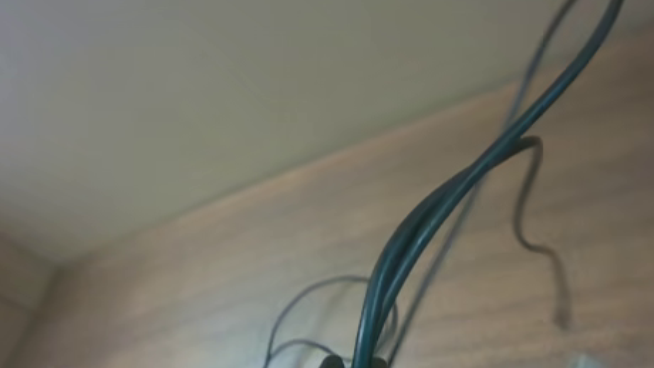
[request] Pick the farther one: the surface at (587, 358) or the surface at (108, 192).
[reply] the surface at (108, 192)
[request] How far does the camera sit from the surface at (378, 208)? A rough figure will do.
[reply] 626 mm
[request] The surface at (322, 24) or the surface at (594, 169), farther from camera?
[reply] the surface at (322, 24)
